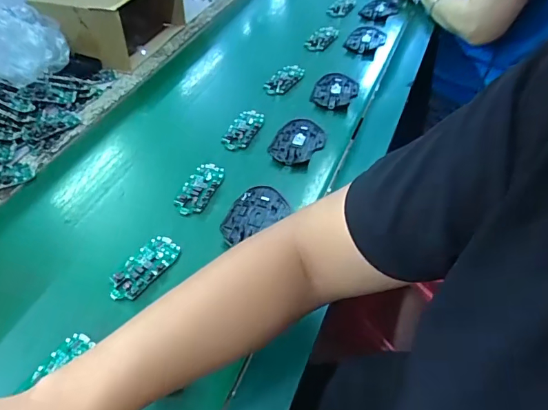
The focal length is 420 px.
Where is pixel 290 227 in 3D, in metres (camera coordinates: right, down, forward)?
(0.011, 0.018, 0.355)

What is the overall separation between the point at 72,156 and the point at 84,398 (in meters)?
0.443

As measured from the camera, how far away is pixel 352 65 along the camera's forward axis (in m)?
0.855

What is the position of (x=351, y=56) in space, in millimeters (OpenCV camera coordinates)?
(152, -304, 884)

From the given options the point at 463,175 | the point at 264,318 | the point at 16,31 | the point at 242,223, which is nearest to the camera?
the point at 463,175

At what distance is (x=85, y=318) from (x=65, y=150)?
28.8cm

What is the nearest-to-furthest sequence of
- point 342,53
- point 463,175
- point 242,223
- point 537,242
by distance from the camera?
point 537,242 → point 463,175 → point 242,223 → point 342,53

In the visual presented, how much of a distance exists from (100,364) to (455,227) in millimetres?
256

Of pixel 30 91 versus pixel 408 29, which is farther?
pixel 408 29

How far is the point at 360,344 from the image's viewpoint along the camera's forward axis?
632 millimetres

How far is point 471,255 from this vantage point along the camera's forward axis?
0.270 metres

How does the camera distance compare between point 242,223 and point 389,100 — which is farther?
point 389,100

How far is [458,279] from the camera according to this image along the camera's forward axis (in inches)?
11.06

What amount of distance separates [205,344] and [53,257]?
29.9 centimetres

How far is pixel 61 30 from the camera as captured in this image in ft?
2.394

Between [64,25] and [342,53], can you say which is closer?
[64,25]

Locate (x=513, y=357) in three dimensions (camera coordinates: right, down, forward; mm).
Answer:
(117, 76, 238)

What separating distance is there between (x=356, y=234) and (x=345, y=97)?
48.6 cm

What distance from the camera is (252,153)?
646 mm

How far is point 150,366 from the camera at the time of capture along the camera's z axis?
30.3cm

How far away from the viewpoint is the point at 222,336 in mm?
332

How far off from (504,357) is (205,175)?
437 millimetres

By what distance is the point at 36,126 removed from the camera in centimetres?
63.0
